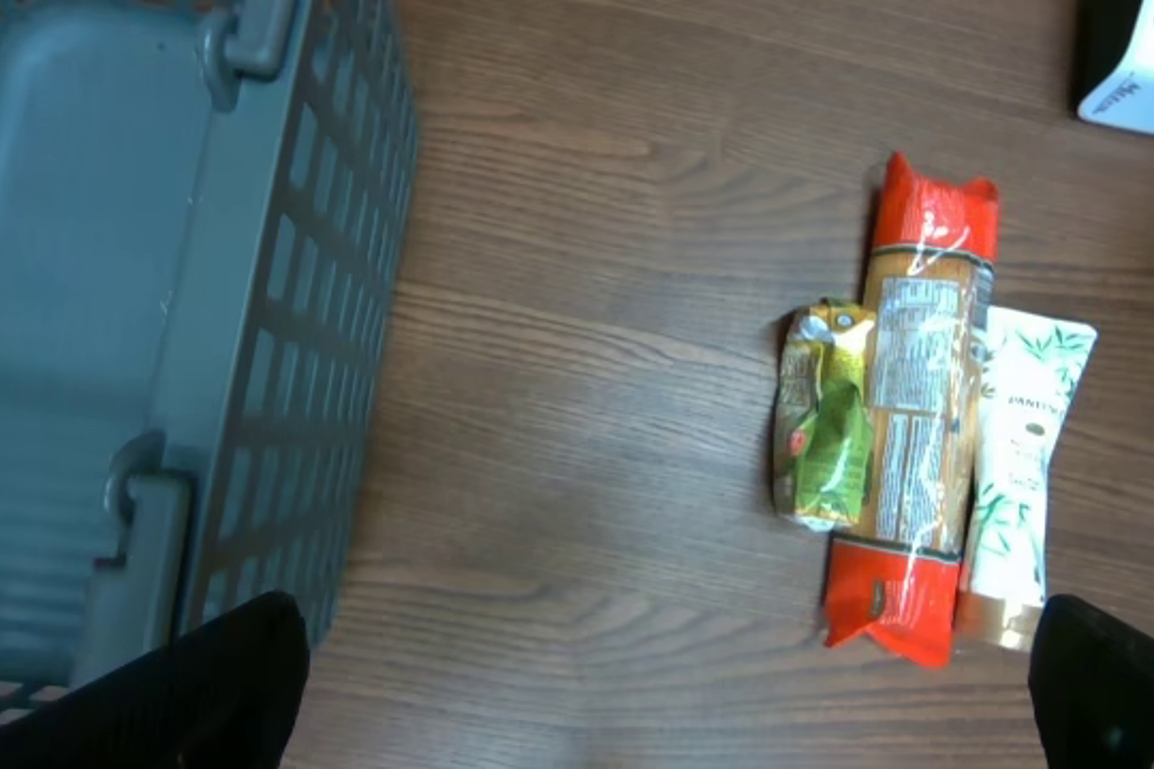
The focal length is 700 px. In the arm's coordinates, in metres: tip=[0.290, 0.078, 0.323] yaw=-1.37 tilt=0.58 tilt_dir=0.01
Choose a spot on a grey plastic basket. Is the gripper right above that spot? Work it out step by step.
Grey plastic basket: at (221, 268)
Spot straight below the gripper: (589, 500)
Error right in the image ≈ -0.105 m
Error up in the image ≈ 0.074 m
Image right, in the arm's axes = (cos(yaw), sin(yaw)) = (cos(-1.37), sin(-1.37)) = (0.199, -0.980)
Image up, in the arm's axes = (-sin(yaw), cos(yaw)) = (0.980, 0.199)
Move = error right · image right + error up · image up = -0.105 · (0.199, -0.980) + 0.074 · (0.980, 0.199) = (0.052, 0.118) m
New position = tip + move = (0.290, 0.078) + (0.052, 0.118) = (0.342, 0.196) m
Distance to move = √(0.052² + 0.118²) = 0.129 m
Lined up (within 0.02 m)? 0.129 ≥ 0.02, so no
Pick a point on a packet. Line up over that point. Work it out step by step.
Packet: at (823, 434)
Spot straight below the gripper: (589, 500)
Error right in the image ≈ 0.129 m
Error up in the image ≈ 0.040 m
Image right, in the arm's axes = (cos(yaw), sin(yaw)) = (cos(-1.37), sin(-1.37)) = (0.199, -0.980)
Image up, in the arm's axes = (-sin(yaw), cos(yaw)) = (0.980, 0.199)
Move = error right · image right + error up · image up = 0.129 · (0.199, -0.980) + 0.040 · (0.980, 0.199) = (0.065, -0.118) m
New position = tip + move = (0.290, 0.078) + (0.065, -0.118) = (0.355, -0.040) m
Distance to move = √(0.065² + (-0.118)²) = 0.135 m
Lined up already (within 0.02 m)? 0.135 ≥ 0.02, so no
